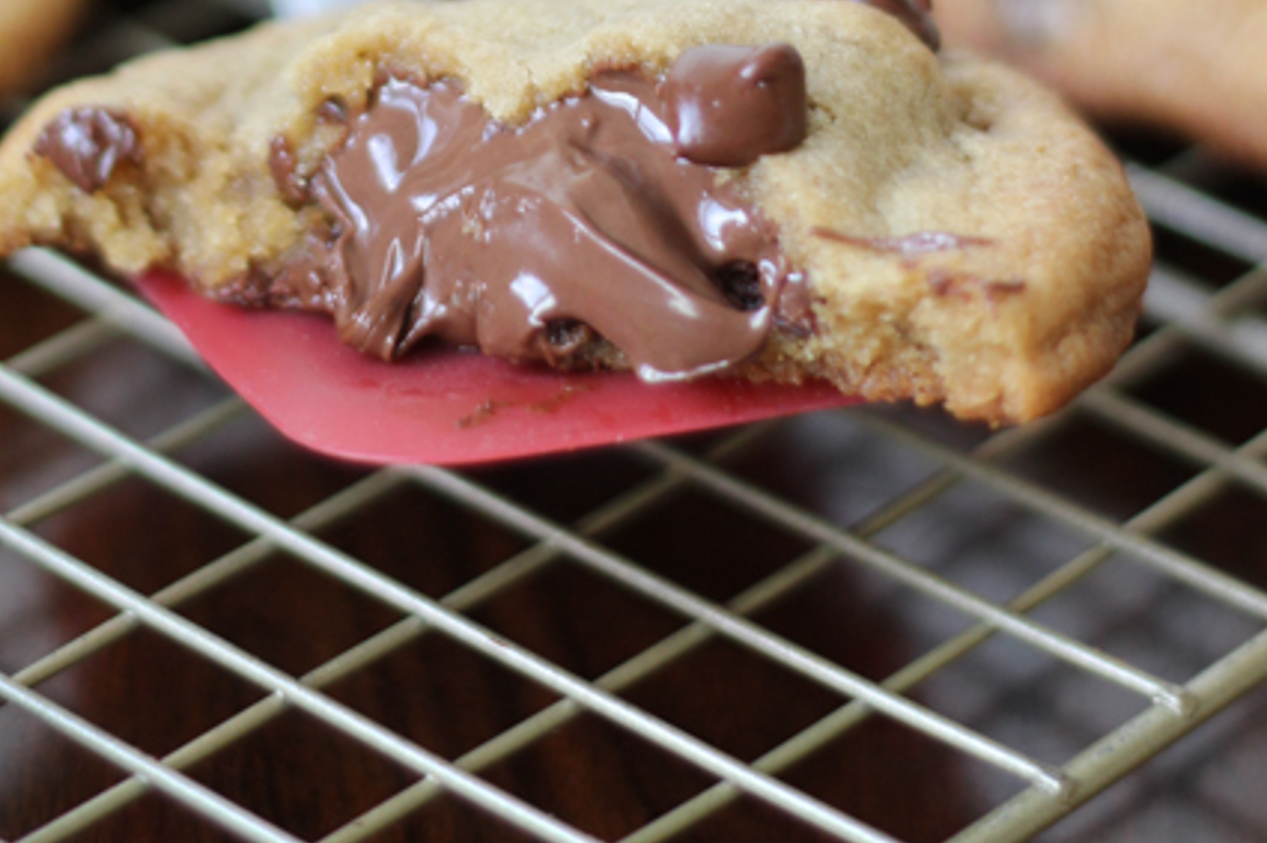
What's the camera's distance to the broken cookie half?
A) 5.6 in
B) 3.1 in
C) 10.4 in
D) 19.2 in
C)
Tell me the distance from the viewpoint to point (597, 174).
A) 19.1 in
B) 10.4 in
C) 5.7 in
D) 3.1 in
B)
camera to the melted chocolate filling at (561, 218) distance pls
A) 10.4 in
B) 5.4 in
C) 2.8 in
A)
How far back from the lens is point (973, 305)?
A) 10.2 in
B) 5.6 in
A)
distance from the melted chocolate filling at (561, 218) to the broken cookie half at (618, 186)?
0.2 in
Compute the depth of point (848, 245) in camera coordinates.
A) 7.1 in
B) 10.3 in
B)
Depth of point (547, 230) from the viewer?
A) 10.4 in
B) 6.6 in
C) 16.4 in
A)
